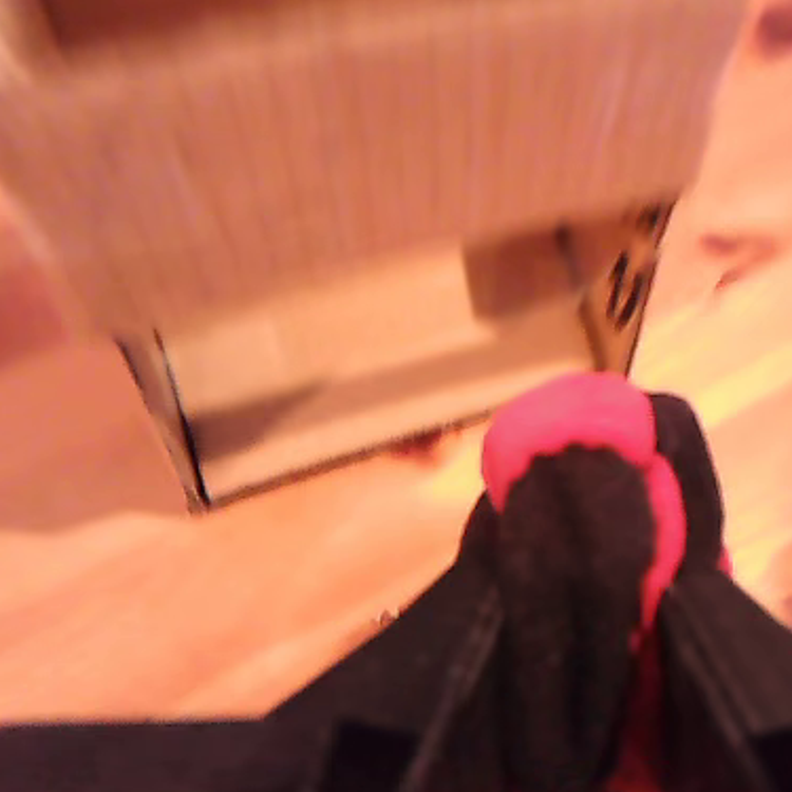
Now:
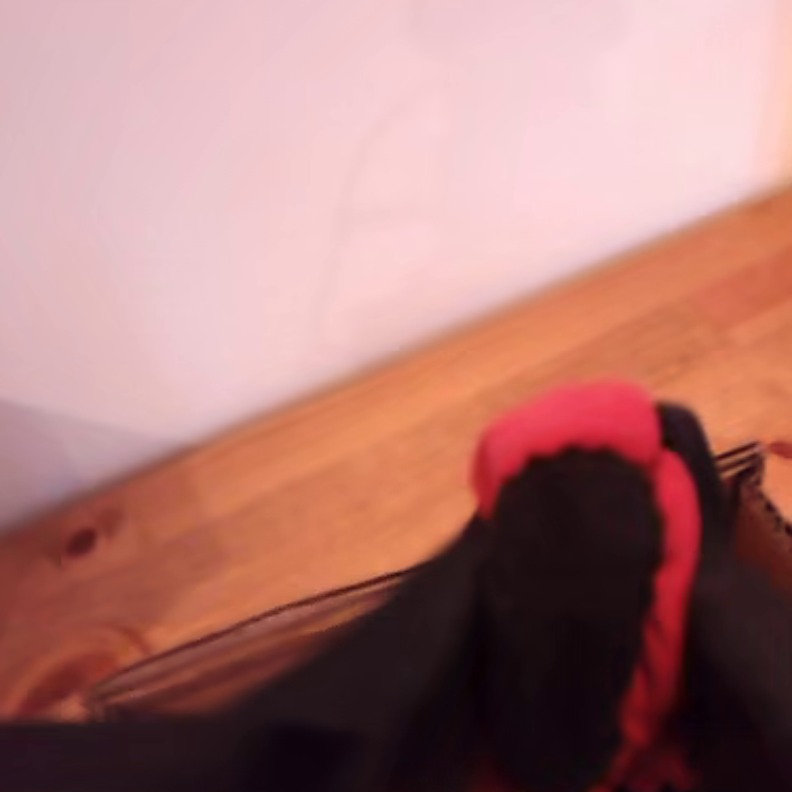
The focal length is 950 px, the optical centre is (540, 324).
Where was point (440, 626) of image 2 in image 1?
on the gripper
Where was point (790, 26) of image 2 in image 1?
out of view
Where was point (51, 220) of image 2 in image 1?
out of view
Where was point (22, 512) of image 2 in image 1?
out of view
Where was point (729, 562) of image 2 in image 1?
on the gripper
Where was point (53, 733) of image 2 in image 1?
on the gripper
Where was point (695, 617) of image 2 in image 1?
on the gripper
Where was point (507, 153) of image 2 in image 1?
out of view
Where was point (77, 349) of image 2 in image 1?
out of view
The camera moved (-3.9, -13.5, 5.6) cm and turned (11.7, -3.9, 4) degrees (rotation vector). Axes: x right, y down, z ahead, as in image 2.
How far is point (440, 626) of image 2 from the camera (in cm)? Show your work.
Match in image 1: it moves with the camera, so can't triangulate
Depth by eye ~ 9.7 cm
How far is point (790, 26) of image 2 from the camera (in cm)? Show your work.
Match in image 1: out of view, so can't triangulate
Depth by eye ~ 51.7 cm
